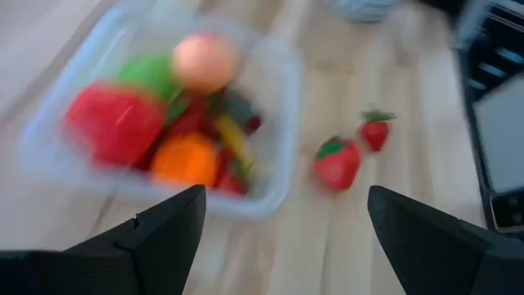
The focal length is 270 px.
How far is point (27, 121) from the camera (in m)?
0.225
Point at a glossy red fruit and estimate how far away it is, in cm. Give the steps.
Location: (113, 120)
Endpoints: (92, 154), (133, 91)
Size in pixels = sqrt((133 - 92)^2 + (154 - 91)^2) = 75 px
Actual size ≈ 5.2 cm
Distance from the camera = focal length * actual size / size in pixels = 270 * 5.2 / 75 = 18.7 cm
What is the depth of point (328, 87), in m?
0.337
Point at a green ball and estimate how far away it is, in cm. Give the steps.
Location: (146, 73)
Endpoints: (129, 62), (181, 85)
Size in pixels = sqrt((181 - 129)^2 + (85 - 62)^2) = 57 px
Actual size ≈ 4.7 cm
Distance from the camera = focal length * actual size / size in pixels = 270 * 4.7 / 57 = 22.3 cm
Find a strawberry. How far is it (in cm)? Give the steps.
Location: (375, 128)
Endpoints: (367, 145), (380, 111)
Size in pixels = sqrt((380 - 367)^2 + (145 - 111)^2) = 36 px
Actual size ≈ 4.0 cm
Distance from the camera = focal length * actual size / size in pixels = 270 * 4.0 / 36 = 30.0 cm
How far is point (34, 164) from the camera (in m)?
0.213
